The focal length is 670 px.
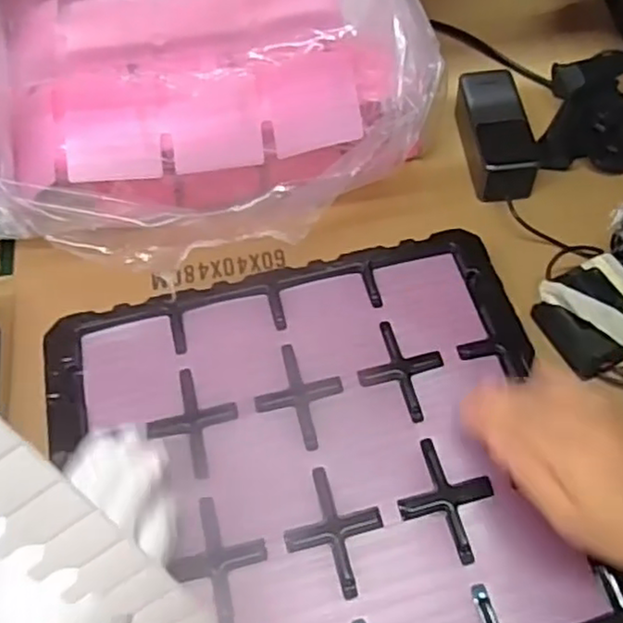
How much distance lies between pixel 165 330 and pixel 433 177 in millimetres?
299

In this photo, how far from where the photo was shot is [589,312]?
0.507 m

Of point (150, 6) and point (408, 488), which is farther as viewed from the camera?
point (150, 6)

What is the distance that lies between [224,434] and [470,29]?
554 millimetres

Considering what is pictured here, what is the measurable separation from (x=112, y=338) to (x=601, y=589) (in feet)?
1.315

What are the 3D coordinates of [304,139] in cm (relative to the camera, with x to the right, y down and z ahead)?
(-0.5, -13.8, 53.7)

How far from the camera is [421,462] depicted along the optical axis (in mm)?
484

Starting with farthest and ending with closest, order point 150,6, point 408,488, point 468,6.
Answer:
point 468,6, point 150,6, point 408,488

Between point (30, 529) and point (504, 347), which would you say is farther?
point (504, 347)

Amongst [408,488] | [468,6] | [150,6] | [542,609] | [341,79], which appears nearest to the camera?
[542,609]

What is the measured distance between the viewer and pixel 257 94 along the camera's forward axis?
549 mm

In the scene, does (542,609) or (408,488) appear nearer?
(542,609)

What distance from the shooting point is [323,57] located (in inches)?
21.30

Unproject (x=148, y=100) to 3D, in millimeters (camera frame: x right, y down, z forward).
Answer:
(-132, -172, 551)

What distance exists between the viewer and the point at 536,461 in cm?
39.7

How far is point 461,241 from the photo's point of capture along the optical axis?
572 millimetres

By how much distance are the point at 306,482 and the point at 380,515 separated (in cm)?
5.8

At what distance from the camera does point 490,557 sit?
44.8 cm

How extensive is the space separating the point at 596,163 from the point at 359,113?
10.21 inches

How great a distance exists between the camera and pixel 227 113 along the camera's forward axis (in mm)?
549

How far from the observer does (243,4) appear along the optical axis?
1.932ft

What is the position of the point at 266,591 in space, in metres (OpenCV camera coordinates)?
(-0.029, 0.185, 0.445)

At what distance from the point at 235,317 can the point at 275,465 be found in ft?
0.426
